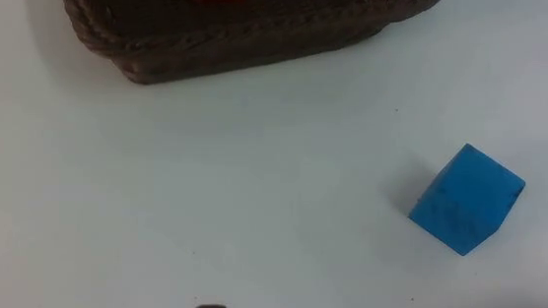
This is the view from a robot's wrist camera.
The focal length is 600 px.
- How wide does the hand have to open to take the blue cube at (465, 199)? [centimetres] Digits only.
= 5.3
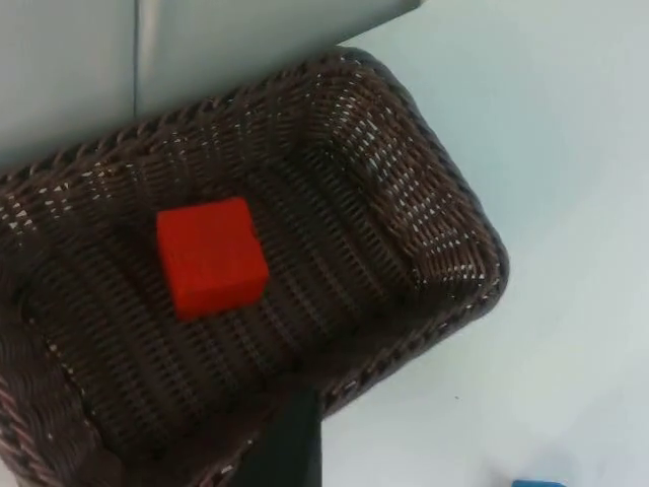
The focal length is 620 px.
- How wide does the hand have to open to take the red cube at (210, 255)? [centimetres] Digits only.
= 5.1
